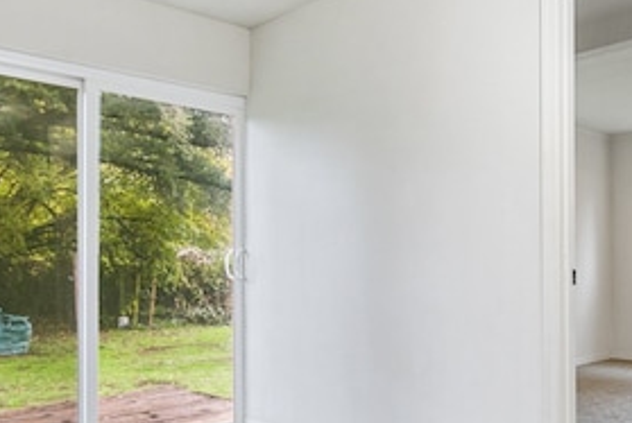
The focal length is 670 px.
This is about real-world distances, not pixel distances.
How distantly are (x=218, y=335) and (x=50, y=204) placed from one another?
3.94ft

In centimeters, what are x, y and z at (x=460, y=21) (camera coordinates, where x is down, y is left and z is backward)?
(-83, -65, -293)

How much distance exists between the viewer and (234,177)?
13.9ft

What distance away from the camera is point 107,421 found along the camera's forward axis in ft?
12.1

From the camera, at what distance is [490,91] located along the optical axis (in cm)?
277

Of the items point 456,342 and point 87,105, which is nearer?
point 456,342

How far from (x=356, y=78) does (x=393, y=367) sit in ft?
4.86

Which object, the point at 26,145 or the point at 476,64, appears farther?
the point at 26,145

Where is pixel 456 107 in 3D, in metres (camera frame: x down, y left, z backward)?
(-0.45, -0.63, -2.93)

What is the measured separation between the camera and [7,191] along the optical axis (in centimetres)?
351

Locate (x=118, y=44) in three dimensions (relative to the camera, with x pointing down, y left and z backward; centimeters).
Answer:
(-88, 102, -378)

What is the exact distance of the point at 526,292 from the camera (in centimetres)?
258

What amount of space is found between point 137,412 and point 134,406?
1.7 inches

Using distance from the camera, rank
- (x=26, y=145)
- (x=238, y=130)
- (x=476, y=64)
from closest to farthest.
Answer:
(x=476, y=64) → (x=26, y=145) → (x=238, y=130)

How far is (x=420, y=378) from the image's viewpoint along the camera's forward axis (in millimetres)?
3005

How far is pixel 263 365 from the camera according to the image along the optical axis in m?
3.96

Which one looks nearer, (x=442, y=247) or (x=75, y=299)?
(x=442, y=247)

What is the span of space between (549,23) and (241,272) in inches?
93.3

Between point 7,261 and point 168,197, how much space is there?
912mm

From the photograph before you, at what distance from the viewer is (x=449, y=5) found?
3.00m

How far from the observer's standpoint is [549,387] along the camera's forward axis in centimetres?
245

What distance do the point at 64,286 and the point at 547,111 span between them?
256 centimetres

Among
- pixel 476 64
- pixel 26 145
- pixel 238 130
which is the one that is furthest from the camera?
pixel 238 130
